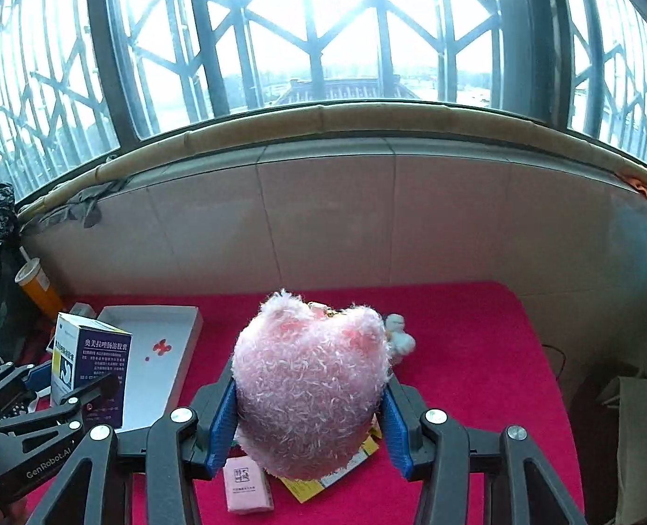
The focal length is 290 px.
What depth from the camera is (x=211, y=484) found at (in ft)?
0.885

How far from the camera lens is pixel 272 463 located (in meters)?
0.090

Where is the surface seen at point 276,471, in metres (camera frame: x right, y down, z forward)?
(-0.017, 0.082, 0.091)

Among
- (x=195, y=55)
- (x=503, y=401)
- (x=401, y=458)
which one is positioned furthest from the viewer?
(x=195, y=55)

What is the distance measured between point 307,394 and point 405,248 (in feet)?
1.375

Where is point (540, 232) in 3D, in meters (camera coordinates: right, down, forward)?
(0.410, -0.065, 0.431)

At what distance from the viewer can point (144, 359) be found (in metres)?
0.427

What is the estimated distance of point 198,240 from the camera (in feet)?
1.558

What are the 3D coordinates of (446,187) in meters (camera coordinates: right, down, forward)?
(0.187, -0.117, 0.403)

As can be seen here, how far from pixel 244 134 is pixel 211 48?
238 mm

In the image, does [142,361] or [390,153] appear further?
[142,361]

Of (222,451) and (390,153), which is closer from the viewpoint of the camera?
(222,451)

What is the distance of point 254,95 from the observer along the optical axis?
0.514 metres

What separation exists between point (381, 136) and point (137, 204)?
431mm

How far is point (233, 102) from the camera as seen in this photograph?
1.662 feet

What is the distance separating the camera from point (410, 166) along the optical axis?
15.29 inches

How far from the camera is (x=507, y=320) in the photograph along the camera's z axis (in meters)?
0.429

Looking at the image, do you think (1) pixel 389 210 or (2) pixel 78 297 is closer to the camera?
(1) pixel 389 210

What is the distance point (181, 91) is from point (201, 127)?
14.8 centimetres

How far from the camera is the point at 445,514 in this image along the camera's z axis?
0.038 metres

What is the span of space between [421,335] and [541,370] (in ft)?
0.731

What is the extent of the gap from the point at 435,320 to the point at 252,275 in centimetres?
33.5

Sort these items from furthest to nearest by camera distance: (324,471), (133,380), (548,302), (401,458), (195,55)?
1. (548,302)
2. (195,55)
3. (133,380)
4. (324,471)
5. (401,458)
